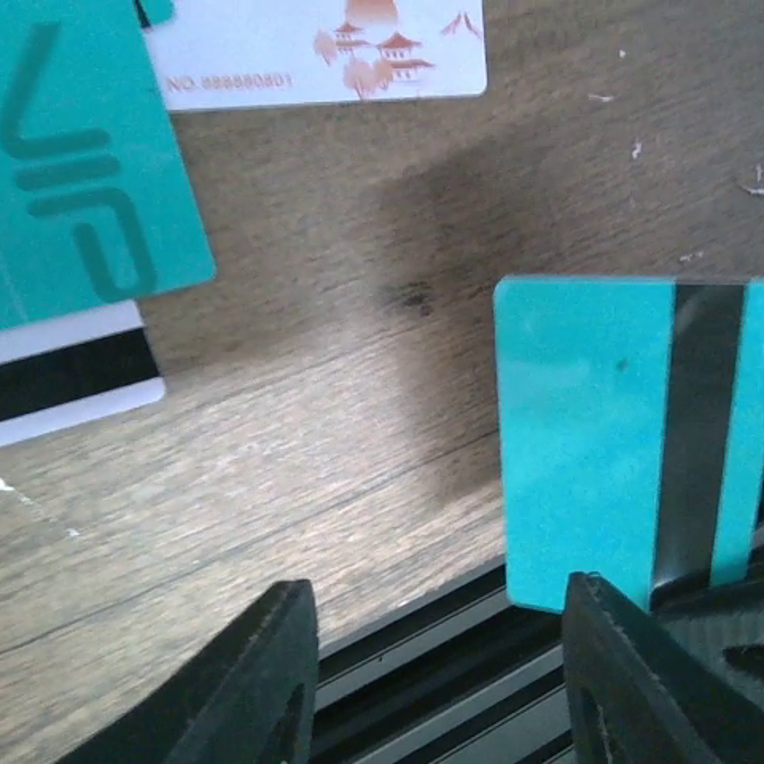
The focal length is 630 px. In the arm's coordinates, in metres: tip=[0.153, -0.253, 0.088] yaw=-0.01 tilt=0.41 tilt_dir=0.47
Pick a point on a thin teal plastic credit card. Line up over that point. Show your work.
Thin teal plastic credit card: at (61, 210)
Spot straight below the gripper: (331, 448)
Offset right in the picture ≈ -0.056 m
Offset up in the picture ≈ 0.061 m
Picture right, in the arm's axes = (cos(yaw), sin(yaw)) = (cos(-0.01), sin(-0.01)) = (1.000, -0.010)
Picture up, in the arm's axes = (-sin(yaw), cos(yaw)) = (0.010, 1.000)
Move = offset right × picture right + offset up × picture up = -0.056 × (1.000, -0.010) + 0.061 × (0.010, 1.000) = (-0.055, 0.062) m
Goal = tip + move = (0.153, -0.253) + (-0.055, 0.062) = (0.098, -0.191) m
Distance to move = √((-0.055)² + 0.062²) = 0.083 m
Lined up before the move (within 0.02 m)? 0.083 ≥ 0.02, so no
